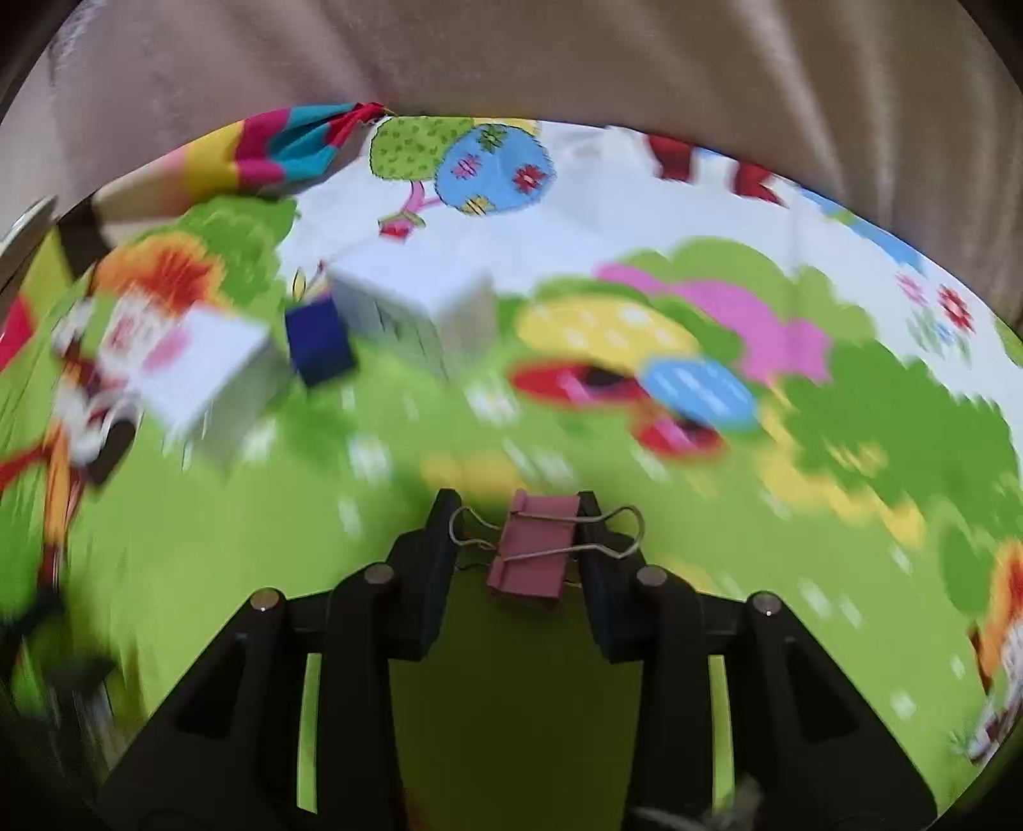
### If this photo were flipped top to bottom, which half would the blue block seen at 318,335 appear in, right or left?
Left

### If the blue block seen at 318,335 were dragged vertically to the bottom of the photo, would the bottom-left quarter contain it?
Yes

